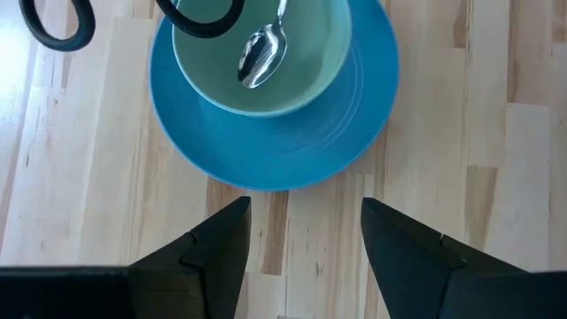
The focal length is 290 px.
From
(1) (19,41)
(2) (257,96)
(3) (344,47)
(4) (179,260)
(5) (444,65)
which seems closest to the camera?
(4) (179,260)

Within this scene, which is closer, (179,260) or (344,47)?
(179,260)

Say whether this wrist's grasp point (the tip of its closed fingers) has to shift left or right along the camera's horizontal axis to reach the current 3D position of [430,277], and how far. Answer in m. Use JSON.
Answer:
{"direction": "right", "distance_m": 0.023}

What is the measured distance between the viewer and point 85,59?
33.1cm

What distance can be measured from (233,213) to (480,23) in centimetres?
35.9

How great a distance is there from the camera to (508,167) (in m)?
0.295

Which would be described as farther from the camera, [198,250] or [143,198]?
[143,198]

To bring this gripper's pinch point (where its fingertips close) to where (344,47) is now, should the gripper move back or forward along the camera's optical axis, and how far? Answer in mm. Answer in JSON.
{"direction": "forward", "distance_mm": 116}

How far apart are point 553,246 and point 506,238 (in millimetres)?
46

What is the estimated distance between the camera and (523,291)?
4.3cm

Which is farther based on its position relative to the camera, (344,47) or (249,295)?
(249,295)

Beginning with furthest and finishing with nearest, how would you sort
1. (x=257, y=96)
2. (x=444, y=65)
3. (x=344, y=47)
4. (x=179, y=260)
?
(x=444, y=65) → (x=257, y=96) → (x=344, y=47) → (x=179, y=260)

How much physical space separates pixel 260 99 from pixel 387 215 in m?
0.212

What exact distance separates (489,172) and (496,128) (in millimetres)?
48

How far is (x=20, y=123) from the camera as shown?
328 millimetres

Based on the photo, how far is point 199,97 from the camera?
308mm

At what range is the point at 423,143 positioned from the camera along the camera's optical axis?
30.1 cm

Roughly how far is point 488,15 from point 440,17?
0.051 m

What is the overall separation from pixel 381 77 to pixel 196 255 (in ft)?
0.889

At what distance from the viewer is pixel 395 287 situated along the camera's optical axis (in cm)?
8.1

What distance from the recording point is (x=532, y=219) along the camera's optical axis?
29.0 cm

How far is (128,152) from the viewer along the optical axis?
0.319 m

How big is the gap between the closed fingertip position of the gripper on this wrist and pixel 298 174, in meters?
0.173

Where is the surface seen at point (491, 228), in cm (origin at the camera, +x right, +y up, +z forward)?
(21.1, -6.8, 29.1)

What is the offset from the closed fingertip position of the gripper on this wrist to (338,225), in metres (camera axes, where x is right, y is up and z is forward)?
(0.045, -0.047, 0.189)

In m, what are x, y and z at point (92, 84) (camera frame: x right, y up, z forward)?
(-0.223, 0.090, 0.328)

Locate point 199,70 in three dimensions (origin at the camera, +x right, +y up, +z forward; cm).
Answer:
(-7.4, 8.0, 24.8)
